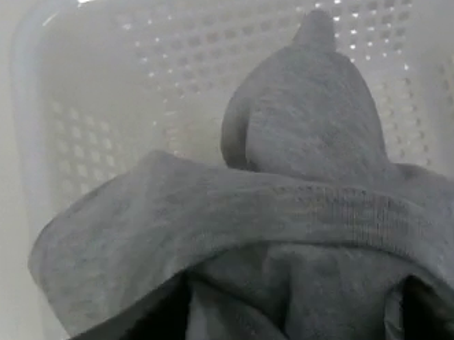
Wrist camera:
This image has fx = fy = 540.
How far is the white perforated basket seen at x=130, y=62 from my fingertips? ~209 mm
